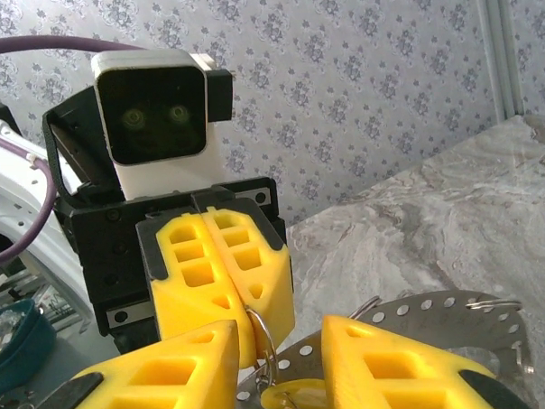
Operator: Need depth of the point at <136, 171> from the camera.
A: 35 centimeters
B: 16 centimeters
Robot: B
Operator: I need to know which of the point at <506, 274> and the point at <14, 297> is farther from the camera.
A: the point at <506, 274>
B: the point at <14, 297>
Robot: B
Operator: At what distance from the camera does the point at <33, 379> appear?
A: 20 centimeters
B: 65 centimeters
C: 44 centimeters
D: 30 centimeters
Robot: B
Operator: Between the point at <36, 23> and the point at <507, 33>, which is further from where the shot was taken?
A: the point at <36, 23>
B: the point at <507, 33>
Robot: B
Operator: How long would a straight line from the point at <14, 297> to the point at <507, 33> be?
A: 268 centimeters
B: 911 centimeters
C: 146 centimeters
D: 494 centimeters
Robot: C
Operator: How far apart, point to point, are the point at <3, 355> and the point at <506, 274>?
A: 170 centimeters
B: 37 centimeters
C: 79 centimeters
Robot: C
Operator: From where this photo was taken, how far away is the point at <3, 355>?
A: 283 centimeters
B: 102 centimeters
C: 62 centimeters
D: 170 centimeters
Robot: C
